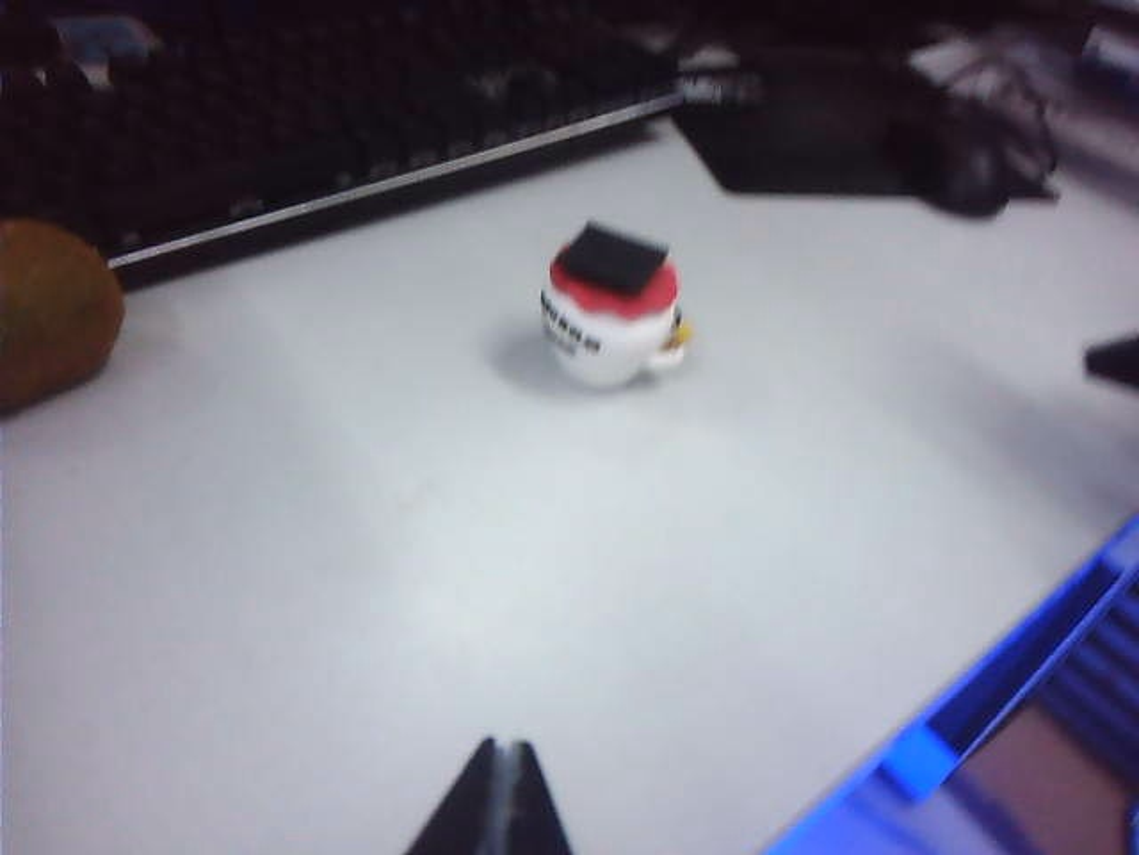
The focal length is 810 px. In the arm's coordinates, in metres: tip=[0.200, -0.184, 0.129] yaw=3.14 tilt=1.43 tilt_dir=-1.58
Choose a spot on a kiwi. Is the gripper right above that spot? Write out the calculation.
Kiwi: pixel (54, 314)
Going straight down, the gripper lands: below the picture
Offset right in the picture ≈ -0.165 m
Offset up in the picture ≈ 0.183 m
Picture right, in the arm's axes = (cos(yaw), sin(yaw)) = (cos(3.14), sin(3.14)) = (-1.000, 0.002)
Picture up, in the arm's axes = (-sin(yaw), cos(yaw)) = (-0.002, -1.000)
Move = offset right · picture right + offset up · picture up = -0.165 · (-1.000, 0.002) + 0.183 · (-0.002, -1.000) = (0.165, -0.183) m
Target = tip + move = (0.200, -0.184) + (0.165, -0.183) = (0.365, -0.367) m
Length of the move = √(0.165² + (-0.183)²) = 0.246 m
Lined up (within 0.02 m)? 0.246 ≥ 0.02, so no
